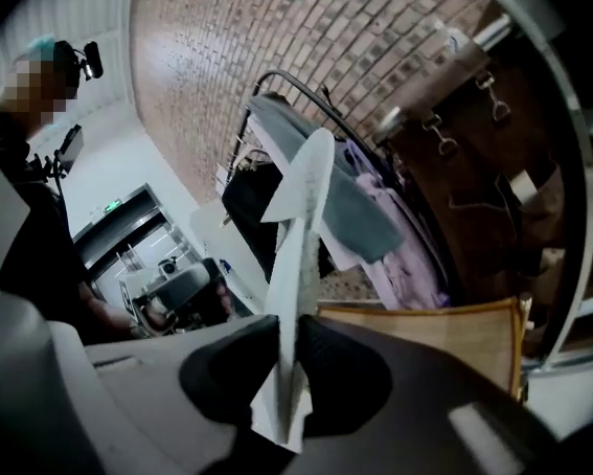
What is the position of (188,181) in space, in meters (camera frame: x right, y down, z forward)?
(-1.720, -0.904, 2.142)

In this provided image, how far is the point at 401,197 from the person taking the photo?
40.6 cm

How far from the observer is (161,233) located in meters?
2.21

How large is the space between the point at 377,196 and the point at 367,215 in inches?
4.68

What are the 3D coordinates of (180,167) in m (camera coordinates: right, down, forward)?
(-1.848, -1.122, 2.045)

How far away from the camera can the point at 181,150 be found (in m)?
1.66

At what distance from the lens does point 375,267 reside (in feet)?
1.69

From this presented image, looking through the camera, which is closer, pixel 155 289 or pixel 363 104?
pixel 155 289

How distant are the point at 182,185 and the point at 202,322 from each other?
10.270 ft

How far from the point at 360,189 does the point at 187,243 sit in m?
2.86

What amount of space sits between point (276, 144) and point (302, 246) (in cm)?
34.5

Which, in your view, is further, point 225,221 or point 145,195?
point 145,195

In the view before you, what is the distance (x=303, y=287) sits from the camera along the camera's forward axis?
0.354 feet

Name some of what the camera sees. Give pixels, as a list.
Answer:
- slipper [304,211]

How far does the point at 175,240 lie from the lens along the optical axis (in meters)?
2.30

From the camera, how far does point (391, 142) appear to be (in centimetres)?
25.3

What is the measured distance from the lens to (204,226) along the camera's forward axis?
5.502ft

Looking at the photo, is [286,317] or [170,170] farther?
[170,170]
